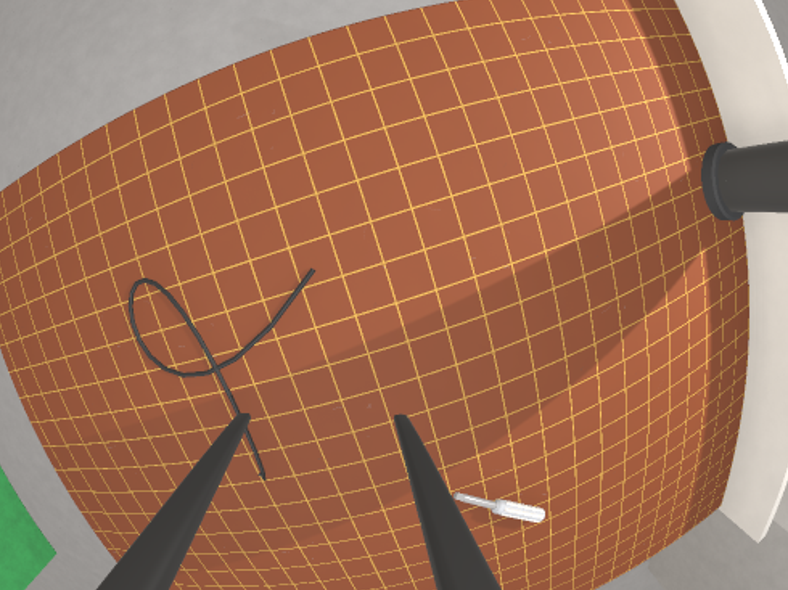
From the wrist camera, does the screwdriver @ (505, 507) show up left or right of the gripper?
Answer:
right
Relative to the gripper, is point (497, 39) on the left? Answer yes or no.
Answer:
no
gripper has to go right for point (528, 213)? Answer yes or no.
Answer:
yes
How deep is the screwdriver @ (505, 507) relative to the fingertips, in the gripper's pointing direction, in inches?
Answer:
5.9
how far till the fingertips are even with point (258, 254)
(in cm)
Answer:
16.4
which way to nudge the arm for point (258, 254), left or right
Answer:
left
